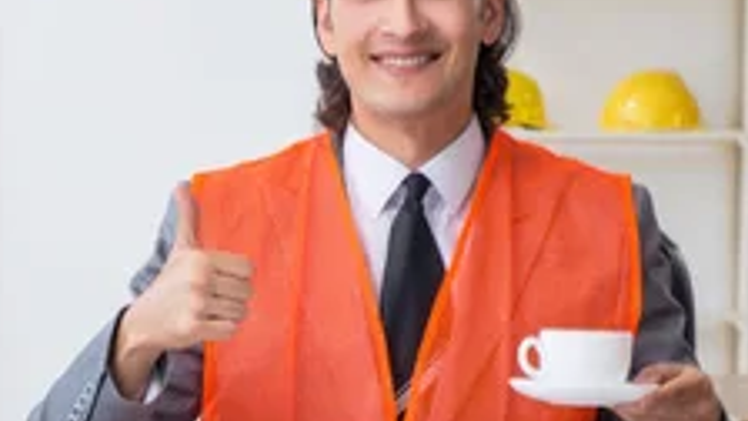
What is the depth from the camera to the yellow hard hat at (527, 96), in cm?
484.8
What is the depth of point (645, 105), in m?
4.910
